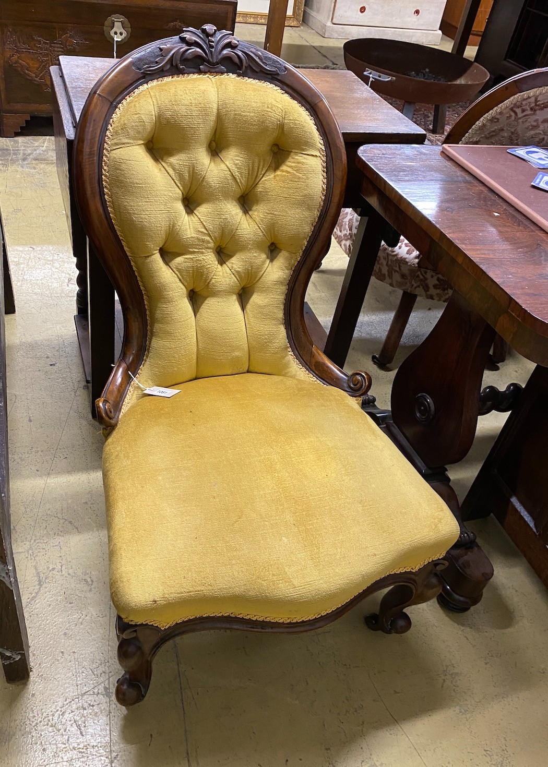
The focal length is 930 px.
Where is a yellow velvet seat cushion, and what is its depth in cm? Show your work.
Location: (259, 502)
Edge pixels: (106, 502), (440, 502)
Size in pixels = 440 - 106 = 334 px
Physical size ~ 52.0 cm
Distance = focal length * physical size / size in pixels = 930 * 52.0 / 334 = 144.8 cm
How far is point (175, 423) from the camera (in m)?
1.540
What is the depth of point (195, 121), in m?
1.491
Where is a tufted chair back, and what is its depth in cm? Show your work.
Location: (211, 201)
Edge pixels: (208, 29), (217, 373)
Size in pixels = sqrt((217 - 208)**2 + (373 - 29)**2) = 344 px
Physical size ~ 58.0 cm
Distance = focal length * physical size / size in pixels = 930 * 58.0 / 344 = 156.8 cm
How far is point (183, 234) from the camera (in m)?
1.565
